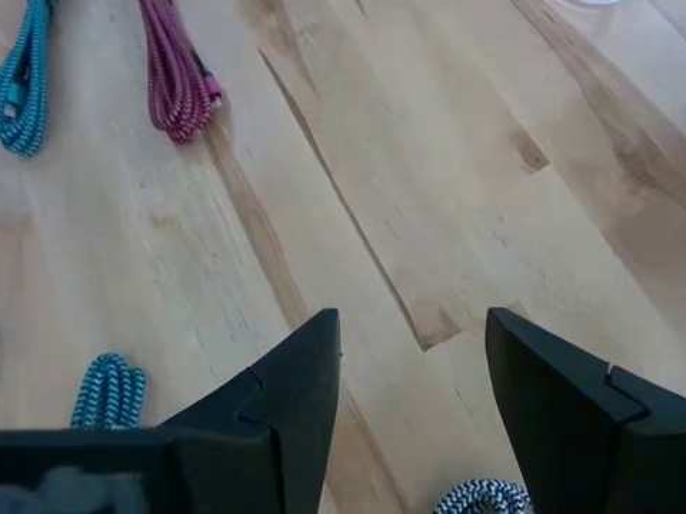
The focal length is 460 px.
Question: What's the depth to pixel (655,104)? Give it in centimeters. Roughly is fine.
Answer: 20 cm or so.

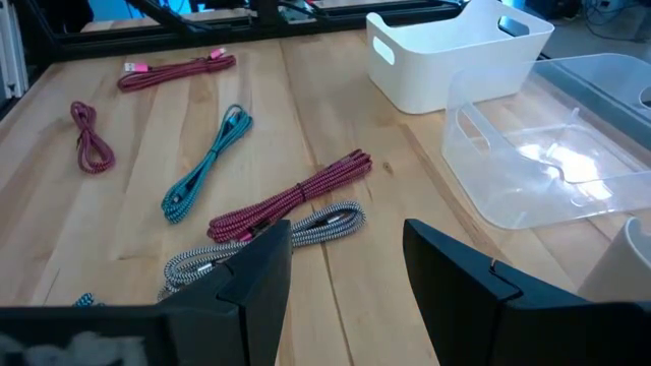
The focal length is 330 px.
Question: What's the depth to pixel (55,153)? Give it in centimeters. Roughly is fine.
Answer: 36 cm or so.

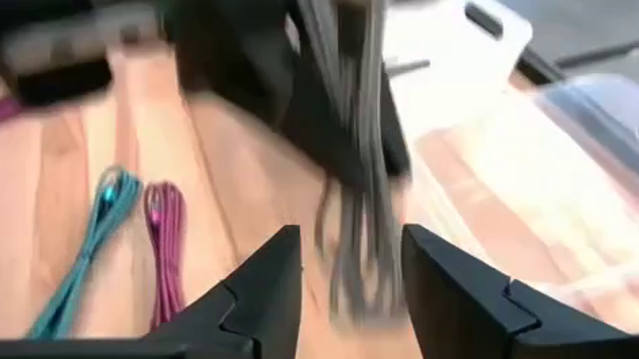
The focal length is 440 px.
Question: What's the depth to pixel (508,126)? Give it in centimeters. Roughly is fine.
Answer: 42 cm or so.

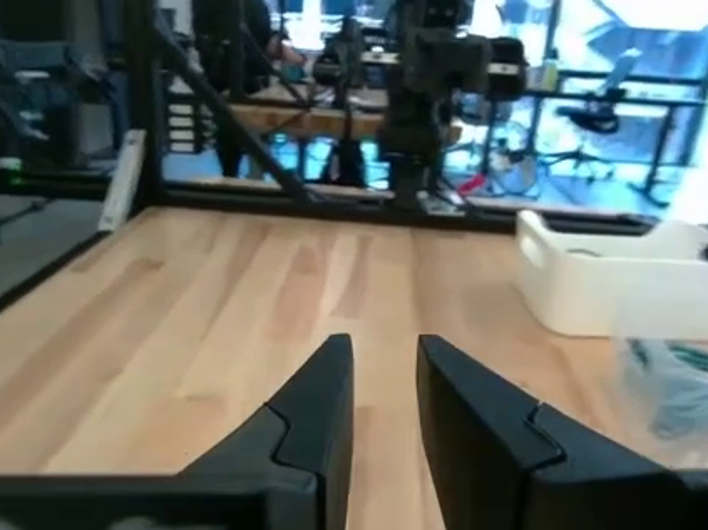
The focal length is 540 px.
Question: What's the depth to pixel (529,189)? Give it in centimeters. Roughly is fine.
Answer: 393 cm or so.

